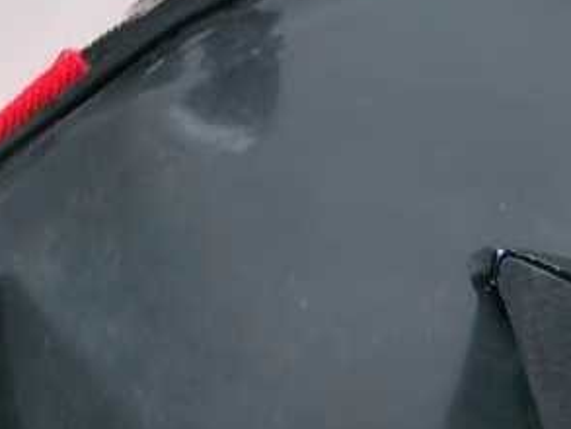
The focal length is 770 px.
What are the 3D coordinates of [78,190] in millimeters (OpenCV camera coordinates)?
(-29, -3, 107)

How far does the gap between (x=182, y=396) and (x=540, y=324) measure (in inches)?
1.76

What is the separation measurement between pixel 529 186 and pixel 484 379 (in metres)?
0.033

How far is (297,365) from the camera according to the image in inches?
4.05

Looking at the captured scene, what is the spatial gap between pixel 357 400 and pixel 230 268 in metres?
0.024

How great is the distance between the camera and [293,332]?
0.105 meters

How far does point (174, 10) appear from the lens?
12.0cm

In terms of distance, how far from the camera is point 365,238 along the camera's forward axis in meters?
0.113

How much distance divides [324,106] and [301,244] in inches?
0.94

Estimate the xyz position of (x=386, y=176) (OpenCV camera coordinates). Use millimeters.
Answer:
(15, -6, 118)

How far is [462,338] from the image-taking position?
0.107m

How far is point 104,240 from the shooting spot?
0.105 metres

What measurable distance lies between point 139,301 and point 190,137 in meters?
0.026

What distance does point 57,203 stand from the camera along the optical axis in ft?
0.346

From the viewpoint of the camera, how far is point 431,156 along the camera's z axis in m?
0.121

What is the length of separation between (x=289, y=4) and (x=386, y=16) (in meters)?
0.016

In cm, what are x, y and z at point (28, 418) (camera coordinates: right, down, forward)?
(-3.2, 2.6, 9.2)

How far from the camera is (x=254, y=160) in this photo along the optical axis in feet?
0.375
